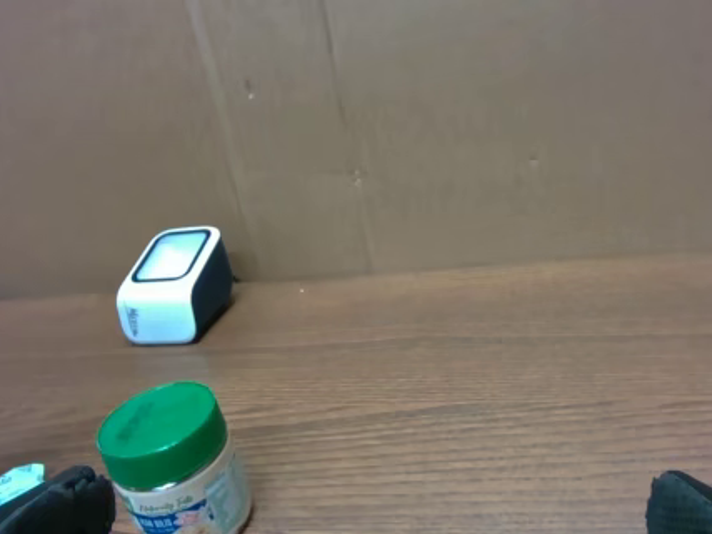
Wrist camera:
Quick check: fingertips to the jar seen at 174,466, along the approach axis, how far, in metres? 0.147 metres
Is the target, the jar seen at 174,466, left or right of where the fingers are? left
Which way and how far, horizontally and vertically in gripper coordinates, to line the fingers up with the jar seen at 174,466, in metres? left by 0.114 metres, down by 0.126 metres
